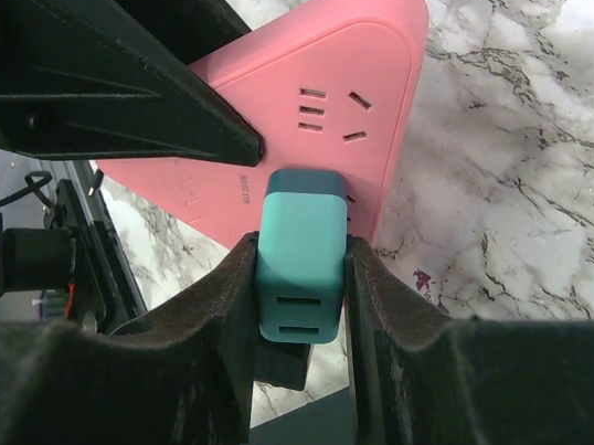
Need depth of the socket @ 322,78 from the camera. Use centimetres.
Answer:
12.3 cm
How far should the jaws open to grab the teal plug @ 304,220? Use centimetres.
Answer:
2.4 cm
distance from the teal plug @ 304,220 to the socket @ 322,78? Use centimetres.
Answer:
4.1 cm
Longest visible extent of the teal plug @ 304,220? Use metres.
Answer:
0.055 m
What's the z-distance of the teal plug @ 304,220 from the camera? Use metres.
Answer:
0.129 m
